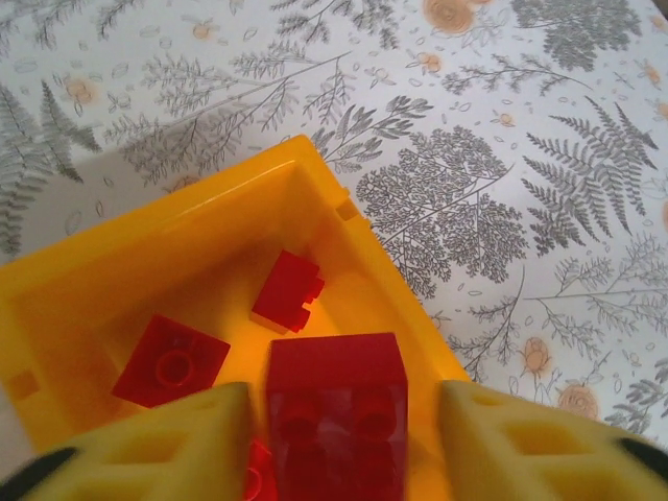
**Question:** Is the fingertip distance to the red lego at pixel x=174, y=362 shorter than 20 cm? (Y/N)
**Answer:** Y

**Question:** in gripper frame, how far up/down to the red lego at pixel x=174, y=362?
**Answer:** down by 3.4 cm

